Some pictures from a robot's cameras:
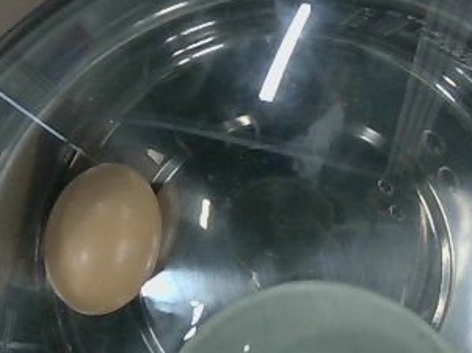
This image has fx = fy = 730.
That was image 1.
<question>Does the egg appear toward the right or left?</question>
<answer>left</answer>
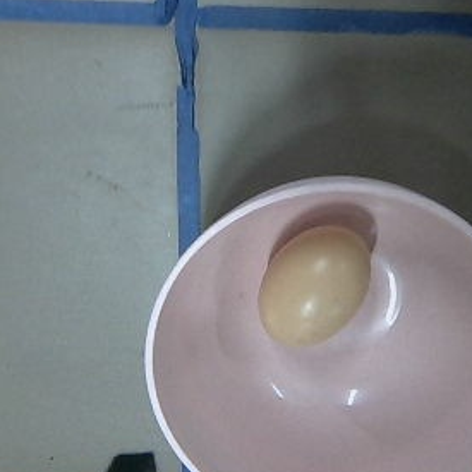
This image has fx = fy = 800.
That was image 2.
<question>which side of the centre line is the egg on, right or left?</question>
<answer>right</answer>
